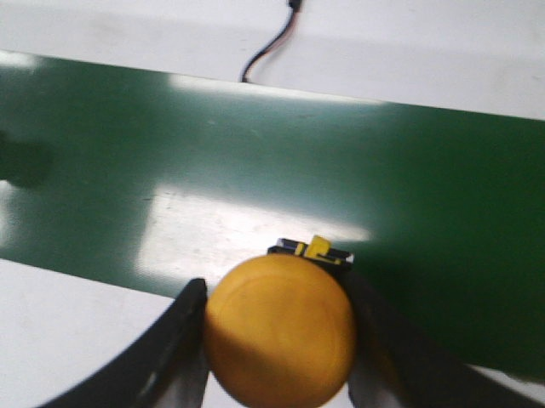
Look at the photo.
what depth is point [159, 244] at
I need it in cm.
27.8 centimetres
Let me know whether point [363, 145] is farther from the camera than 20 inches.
No
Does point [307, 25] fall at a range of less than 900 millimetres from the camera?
Yes
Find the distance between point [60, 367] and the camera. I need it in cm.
35.4 centimetres
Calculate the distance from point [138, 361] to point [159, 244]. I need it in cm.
20.9 centimetres
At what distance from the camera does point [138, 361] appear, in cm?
7.4 centimetres
